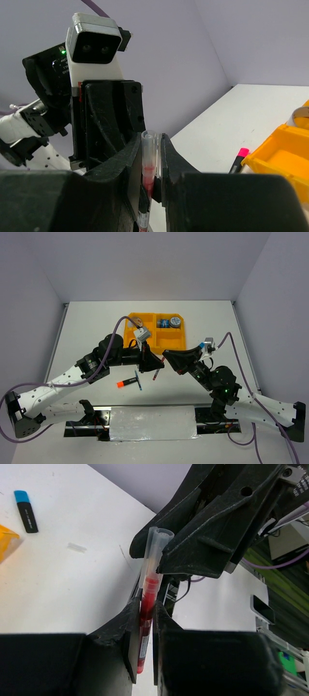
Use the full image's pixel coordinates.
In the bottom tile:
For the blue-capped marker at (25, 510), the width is 2.8 centimeters.
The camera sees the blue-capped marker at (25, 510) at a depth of 42.1 centimeters.
